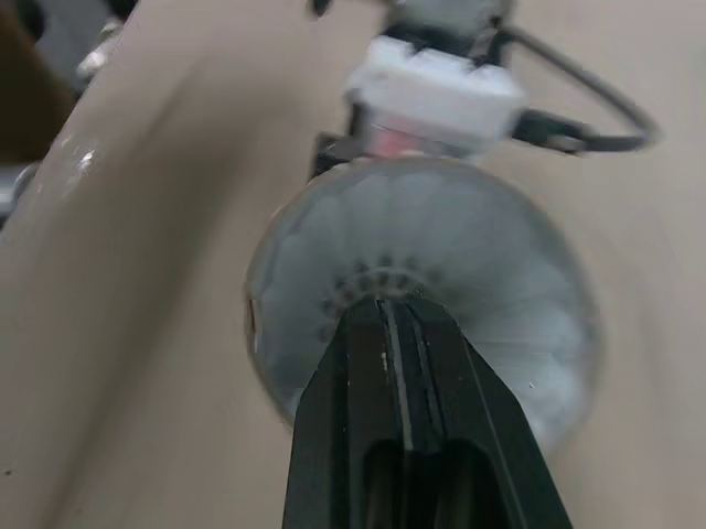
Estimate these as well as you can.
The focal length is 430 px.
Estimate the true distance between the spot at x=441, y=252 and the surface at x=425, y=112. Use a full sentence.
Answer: The actual distance between the spot at x=441, y=252 and the surface at x=425, y=112 is close to 2.2 inches.
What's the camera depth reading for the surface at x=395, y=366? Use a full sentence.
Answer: The z-distance from the camera to the surface at x=395, y=366 is 2.6 inches.
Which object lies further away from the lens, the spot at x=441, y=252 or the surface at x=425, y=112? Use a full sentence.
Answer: Of the spot at x=441, y=252 and the surface at x=425, y=112, the one with the larger depth is the surface at x=425, y=112.
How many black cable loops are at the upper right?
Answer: One
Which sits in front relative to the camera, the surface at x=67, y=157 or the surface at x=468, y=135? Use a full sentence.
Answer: Of the surface at x=67, y=157 and the surface at x=468, y=135, the camera is closer to the surface at x=468, y=135.
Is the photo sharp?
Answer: No, much of it looks soft and blurry.
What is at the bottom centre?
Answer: It is the black, tapered gripper.
